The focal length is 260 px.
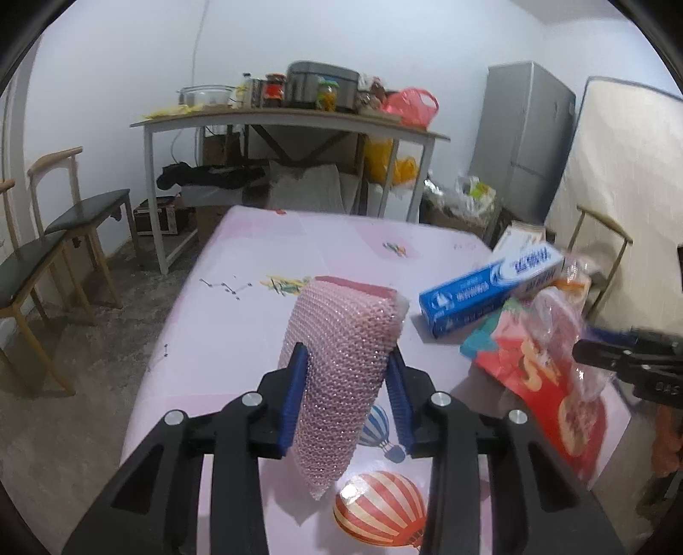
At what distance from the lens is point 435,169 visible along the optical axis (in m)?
2.04

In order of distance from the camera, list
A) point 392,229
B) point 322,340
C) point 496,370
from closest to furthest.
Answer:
point 322,340, point 496,370, point 392,229

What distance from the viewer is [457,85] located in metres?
1.58

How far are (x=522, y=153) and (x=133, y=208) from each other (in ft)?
8.71

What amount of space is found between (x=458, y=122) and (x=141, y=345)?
2598mm

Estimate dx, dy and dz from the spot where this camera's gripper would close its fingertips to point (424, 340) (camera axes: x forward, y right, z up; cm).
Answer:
(15.0, 9.3, -2.3)

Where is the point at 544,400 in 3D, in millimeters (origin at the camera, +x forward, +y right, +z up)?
(131, 142, -79)

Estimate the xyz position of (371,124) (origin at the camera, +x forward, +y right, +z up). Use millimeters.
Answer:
(757, 99, 546)

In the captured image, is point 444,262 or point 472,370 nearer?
point 472,370

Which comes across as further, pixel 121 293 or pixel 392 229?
pixel 121 293

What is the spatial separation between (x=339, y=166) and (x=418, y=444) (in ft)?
5.64

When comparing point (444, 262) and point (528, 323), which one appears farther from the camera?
point (444, 262)

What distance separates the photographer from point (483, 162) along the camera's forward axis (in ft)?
5.88

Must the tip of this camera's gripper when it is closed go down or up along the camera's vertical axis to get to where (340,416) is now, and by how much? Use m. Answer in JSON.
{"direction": "down", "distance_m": 0.020}

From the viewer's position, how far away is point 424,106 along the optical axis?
865mm

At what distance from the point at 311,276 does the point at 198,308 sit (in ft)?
0.52

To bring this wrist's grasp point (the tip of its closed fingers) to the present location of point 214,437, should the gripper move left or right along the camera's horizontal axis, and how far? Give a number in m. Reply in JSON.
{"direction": "left", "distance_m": 0.037}

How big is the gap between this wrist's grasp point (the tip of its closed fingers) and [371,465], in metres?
0.10

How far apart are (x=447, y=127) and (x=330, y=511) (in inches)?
96.09

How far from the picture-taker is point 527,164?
1413 millimetres

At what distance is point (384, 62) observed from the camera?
1504mm

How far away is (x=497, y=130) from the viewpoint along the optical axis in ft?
5.06

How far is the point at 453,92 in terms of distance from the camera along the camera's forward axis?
1.62m

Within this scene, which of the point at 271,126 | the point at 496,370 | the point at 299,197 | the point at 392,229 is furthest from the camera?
the point at 271,126

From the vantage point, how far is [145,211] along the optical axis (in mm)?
1258

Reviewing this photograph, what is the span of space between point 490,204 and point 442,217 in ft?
1.53

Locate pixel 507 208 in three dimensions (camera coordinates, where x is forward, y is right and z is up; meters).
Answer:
(1.384, 1.055, 0.502)
